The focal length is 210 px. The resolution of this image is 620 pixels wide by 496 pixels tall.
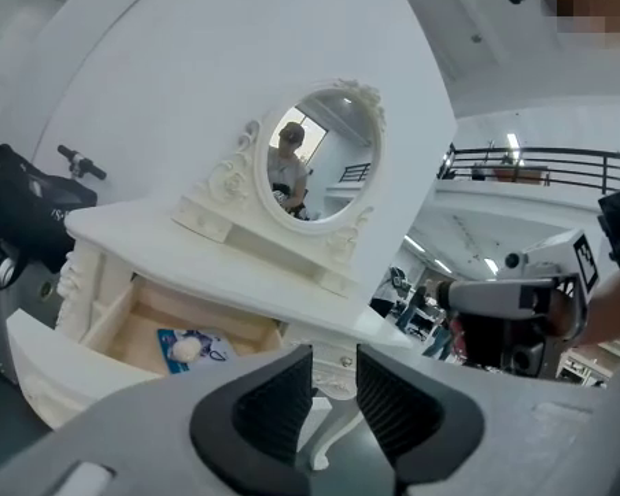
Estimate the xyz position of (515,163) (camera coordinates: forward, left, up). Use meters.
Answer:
(2.190, -3.204, 1.368)

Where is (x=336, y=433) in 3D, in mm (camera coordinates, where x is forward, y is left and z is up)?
(659, -80, -741)

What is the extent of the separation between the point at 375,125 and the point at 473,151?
11.701ft

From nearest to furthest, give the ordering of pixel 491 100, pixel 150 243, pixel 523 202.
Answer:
1. pixel 150 243
2. pixel 523 202
3. pixel 491 100

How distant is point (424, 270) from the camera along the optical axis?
15.920 feet

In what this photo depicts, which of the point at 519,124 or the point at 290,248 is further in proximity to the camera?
the point at 519,124

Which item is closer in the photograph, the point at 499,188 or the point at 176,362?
the point at 176,362

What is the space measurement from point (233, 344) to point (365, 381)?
0.440 m

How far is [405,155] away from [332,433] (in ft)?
4.312

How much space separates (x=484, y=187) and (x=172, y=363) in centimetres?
354.0

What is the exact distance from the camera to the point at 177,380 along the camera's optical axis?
2.68 inches

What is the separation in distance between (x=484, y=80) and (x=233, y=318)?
16.826 ft

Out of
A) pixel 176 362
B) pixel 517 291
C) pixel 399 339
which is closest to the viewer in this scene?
pixel 517 291

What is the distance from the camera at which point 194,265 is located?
16.23 inches

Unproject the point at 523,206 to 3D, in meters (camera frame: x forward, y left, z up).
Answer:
(1.756, -2.640, 0.530)

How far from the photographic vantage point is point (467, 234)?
3.587 metres

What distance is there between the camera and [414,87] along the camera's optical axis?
2.702 ft

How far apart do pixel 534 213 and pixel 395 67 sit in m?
2.473

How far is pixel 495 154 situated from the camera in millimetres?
2601

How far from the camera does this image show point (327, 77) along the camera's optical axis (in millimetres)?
685

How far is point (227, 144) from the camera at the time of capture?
2.185 ft

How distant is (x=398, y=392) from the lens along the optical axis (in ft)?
0.218

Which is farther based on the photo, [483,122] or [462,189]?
[483,122]
